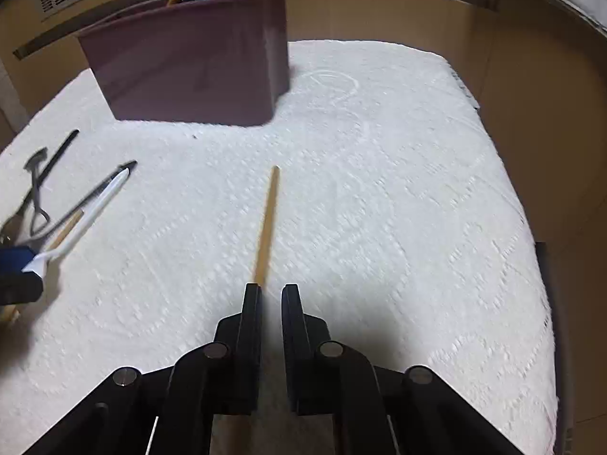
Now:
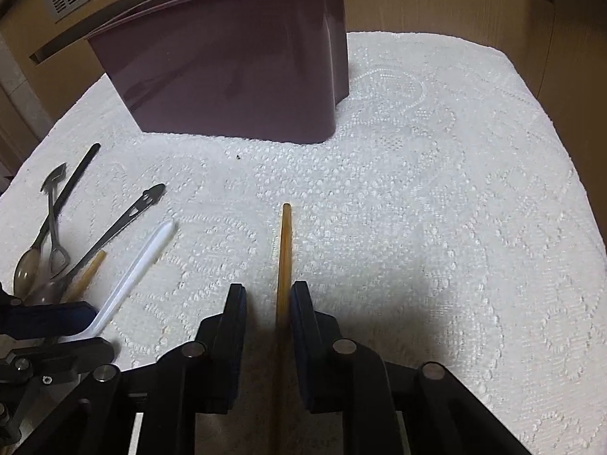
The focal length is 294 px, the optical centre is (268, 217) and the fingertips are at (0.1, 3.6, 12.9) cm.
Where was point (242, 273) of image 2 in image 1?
[191, 217]
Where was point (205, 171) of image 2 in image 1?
[167, 147]
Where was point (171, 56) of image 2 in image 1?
[146, 56]
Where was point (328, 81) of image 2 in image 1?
[267, 79]
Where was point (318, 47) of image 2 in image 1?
[261, 52]
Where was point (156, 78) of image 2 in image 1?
[132, 74]
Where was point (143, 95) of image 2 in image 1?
[120, 88]
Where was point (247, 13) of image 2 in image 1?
[209, 23]
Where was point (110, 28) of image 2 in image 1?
[95, 30]
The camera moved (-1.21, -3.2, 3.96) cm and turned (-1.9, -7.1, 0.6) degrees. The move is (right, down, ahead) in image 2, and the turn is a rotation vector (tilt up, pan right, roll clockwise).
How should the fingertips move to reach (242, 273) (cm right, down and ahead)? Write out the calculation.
Same point in image 1: (191, 217)
Lens distortion: small
With the camera's turn undone = (191, 217) rotated by (1.9, 7.1, -0.6) degrees = (229, 208)
Disparity in y = 208 - 273 = -65 px
Pixels from centre = 208 - 217 = -9 px
Depth = (focal length * move down - pixels from centre * move ahead) / disparity = (294 * (-3.2) - (-9) * 3.96) / (-65) = (-940.8 - (-35.64)) / (-65) = -905.16 / (-65) = 13.9 cm
Right of the camera = (x - centre x) * depth / focal length = (242 - 268) * 13.9 / 294 = -1.2 cm
Down from the camera = (y - centre y) * depth / focal length = (273 - 217) * 13.9 / 294 = 2.6 cm
From the fingertips = (right, down, depth) - fingertips = (-1.2, 2.6, 13.9) - (0.1, 3.6, 12.9) = (-1.3, -1.0, 1.0) cm
Between the fingers? maybe
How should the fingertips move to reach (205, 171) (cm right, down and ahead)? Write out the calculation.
Same point in image 1: (167, 147)
Lens distortion: too large to triangulate
Depth by eye ~ 18.6 cm
Right of the camera = (x - centre x) * depth / focal length = (205 - 268) * 18.6 / 294 = -4.0 cm
Down from the camera = (y - centre y) * depth / focal length = (171 - 217) * 18.6 / 294 = -2.9 cm
From the fingertips = (right, down, depth) - fingertips = (-4.0, -2.9, 18.6) - (0.1, 3.6, 12.9) = (-4.1, -6.5, 5.7) cm
Between the fingers? no
